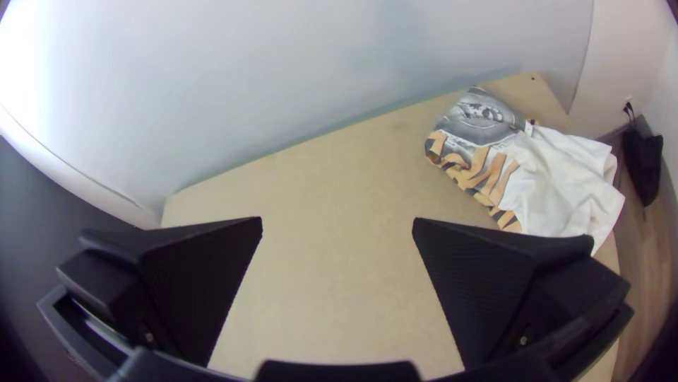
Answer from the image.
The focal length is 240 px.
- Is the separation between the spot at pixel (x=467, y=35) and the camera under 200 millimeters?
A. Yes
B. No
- B
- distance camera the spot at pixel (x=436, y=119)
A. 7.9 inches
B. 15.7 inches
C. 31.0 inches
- B
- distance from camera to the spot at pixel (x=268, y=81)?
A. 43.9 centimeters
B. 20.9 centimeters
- A
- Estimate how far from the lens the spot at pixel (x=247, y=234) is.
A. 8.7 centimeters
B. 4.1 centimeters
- A
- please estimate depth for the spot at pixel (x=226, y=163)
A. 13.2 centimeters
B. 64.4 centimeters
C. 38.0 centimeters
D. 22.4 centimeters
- B
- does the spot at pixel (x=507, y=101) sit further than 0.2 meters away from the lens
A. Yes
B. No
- A
